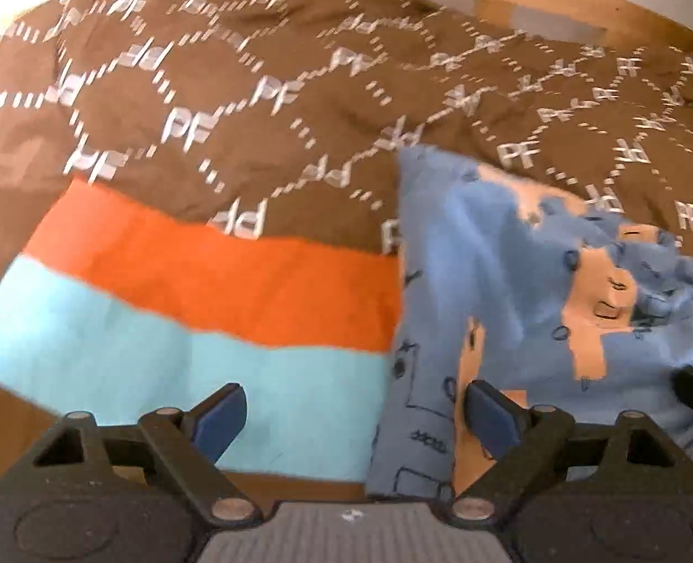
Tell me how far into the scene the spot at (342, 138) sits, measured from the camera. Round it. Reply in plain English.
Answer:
The spot at (342, 138) lies at roughly 11 in from the camera.
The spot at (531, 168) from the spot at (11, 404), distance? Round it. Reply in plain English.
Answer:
The actual distance between the spot at (531, 168) and the spot at (11, 404) is close to 13 in.
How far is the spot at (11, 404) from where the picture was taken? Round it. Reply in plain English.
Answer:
Along the camera's viewing axis, the spot at (11, 404) is 4 in out.
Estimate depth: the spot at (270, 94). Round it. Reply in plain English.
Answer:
The range from the camera to the spot at (270, 94) is 10 in.
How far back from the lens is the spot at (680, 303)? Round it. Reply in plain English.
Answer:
Looking through the camera, the spot at (680, 303) is about 6 in away.
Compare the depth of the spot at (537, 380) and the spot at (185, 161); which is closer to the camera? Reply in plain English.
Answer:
Of the spot at (537, 380) and the spot at (185, 161), nearest the camera position is the spot at (537, 380).
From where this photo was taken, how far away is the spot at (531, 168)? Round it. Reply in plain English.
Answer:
Judging by eye, the spot at (531, 168) is 11 in from the camera.
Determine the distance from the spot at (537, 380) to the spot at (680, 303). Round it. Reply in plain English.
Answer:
The vector from the spot at (537, 380) to the spot at (680, 303) has a length of 4 in.
